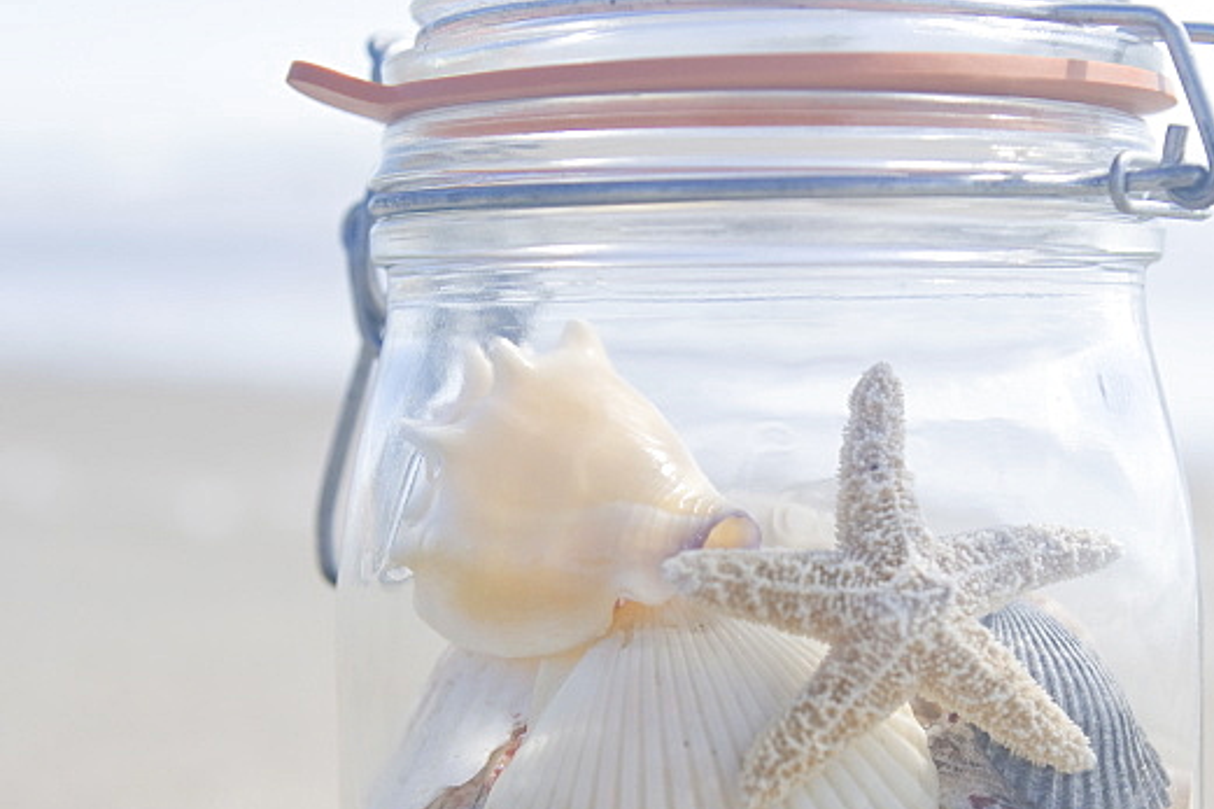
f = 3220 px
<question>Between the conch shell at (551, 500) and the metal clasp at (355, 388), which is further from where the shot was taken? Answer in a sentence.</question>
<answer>When the metal clasp at (355, 388) and the conch shell at (551, 500) are compared by camera distance, the farther is the metal clasp.</answer>
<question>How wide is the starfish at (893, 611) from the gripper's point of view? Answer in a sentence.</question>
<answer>To fit around the starfish at (893, 611), the fingers should spread 0.049m.</answer>
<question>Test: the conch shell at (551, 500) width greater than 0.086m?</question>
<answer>nope</answer>
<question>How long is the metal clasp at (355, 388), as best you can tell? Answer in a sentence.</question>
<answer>Tip to tip, the metal clasp at (355, 388) measures about 0.052m.</answer>
